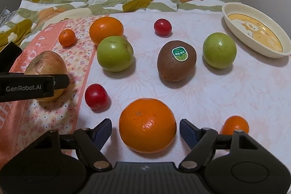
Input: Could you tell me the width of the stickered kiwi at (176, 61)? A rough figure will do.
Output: The stickered kiwi at (176, 61): about 51 mm.
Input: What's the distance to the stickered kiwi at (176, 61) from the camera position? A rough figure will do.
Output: The depth is 180 mm.
